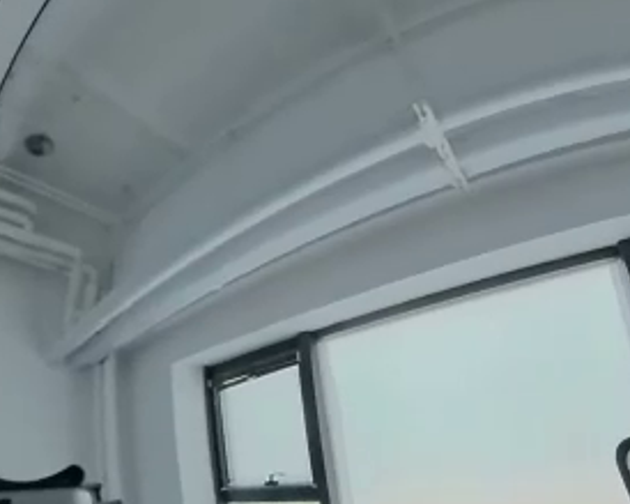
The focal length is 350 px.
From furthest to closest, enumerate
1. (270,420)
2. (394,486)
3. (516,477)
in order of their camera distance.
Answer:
(270,420) > (394,486) > (516,477)

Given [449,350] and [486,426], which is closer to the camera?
[486,426]

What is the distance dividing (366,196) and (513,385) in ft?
3.165

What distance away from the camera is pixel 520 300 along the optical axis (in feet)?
4.353

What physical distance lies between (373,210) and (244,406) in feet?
4.707

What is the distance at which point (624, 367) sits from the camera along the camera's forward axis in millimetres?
973

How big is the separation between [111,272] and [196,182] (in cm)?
112.4

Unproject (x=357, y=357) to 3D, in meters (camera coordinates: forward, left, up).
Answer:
(1.678, -0.201, -0.521)

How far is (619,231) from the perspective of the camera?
1031 mm

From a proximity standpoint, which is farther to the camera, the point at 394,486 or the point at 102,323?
the point at 102,323

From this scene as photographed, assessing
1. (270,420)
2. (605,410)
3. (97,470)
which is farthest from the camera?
(97,470)

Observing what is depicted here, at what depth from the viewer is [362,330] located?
67.39 inches

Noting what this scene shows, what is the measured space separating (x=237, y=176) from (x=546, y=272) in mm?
1649

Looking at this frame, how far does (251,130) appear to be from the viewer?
7.013ft

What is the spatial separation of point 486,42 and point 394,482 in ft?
6.796

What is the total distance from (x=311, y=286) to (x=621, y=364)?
1.385 m

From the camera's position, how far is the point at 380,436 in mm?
1457

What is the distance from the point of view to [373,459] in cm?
143.2

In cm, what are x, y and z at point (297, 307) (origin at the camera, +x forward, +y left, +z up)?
(160.5, 8.3, -24.6)

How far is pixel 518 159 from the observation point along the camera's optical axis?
105.1 cm

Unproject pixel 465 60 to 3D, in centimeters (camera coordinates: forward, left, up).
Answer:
(145.2, -60.6, 88.2)

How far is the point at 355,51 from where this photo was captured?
1.859m
